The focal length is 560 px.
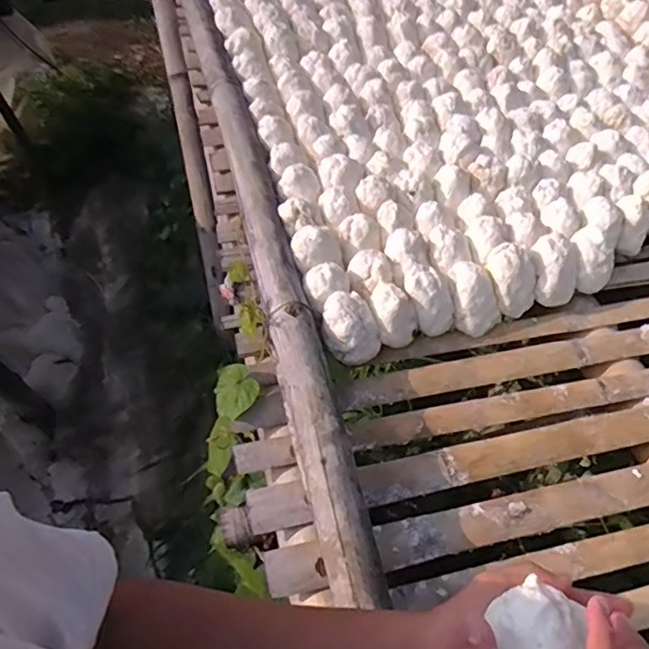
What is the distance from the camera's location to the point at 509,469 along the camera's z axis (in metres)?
0.714

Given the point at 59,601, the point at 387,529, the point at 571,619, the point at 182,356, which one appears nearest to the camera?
the point at 59,601

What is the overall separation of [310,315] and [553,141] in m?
0.589

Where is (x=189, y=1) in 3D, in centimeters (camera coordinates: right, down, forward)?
(-27.6, -66.5, 117.5)

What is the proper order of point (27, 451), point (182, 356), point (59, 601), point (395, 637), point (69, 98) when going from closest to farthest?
point (59, 601) → point (395, 637) → point (27, 451) → point (182, 356) → point (69, 98)

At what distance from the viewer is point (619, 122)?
1033 mm

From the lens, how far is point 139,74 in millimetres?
2325

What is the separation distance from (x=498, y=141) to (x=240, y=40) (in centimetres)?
53.1

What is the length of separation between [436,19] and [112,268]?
1128 millimetres

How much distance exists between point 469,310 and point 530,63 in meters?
0.628

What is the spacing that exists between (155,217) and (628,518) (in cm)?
149.6

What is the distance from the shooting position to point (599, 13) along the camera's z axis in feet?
4.119

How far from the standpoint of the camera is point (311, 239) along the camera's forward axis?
31.89 inches

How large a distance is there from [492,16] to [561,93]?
261 mm

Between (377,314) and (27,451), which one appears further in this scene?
(27,451)

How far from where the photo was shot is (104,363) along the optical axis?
1559mm

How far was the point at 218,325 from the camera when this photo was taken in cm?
153.6

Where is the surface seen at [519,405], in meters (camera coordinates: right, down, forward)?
(0.271, 0.113, 0.767)

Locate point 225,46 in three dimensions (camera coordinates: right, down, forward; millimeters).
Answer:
(-186, -526, 1077)

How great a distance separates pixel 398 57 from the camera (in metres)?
1.099

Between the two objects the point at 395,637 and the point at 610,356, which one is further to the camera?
the point at 610,356

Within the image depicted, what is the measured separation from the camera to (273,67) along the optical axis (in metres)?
1.074

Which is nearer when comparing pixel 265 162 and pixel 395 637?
pixel 395 637
